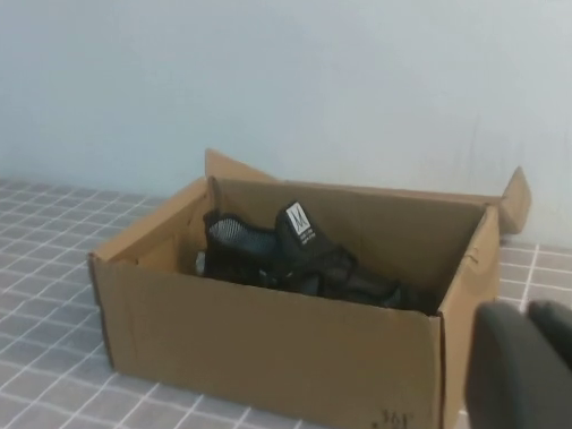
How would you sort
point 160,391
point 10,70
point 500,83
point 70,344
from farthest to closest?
point 10,70, point 500,83, point 70,344, point 160,391

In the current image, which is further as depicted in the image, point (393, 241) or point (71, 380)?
point (393, 241)

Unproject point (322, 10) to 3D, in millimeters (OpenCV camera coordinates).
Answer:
(43, -244, 826)

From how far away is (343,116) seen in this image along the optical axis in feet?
2.891

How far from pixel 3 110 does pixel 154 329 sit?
2.236 ft

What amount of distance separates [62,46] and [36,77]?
83 millimetres

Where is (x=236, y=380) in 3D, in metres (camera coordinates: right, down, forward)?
(-0.044, 0.146, 0.595)

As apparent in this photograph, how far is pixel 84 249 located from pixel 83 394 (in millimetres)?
331

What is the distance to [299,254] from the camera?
0.669 meters

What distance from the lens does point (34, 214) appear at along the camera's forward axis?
1.054m

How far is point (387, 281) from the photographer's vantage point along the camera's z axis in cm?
71.0

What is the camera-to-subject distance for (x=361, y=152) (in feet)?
2.938

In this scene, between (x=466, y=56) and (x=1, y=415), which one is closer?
(x=1, y=415)

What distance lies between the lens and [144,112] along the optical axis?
1011 millimetres

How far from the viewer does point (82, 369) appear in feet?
2.175

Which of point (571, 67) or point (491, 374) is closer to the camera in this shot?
point (491, 374)

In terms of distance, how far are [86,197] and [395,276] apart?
59.6 cm

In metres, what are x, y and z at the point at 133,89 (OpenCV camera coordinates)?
(-0.225, -0.184, 0.999)

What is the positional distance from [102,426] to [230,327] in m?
0.143

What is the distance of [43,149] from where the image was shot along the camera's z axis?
1.133 m

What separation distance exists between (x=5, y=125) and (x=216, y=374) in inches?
29.15

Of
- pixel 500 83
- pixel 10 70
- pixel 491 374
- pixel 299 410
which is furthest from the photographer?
pixel 10 70

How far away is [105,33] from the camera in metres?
0.970
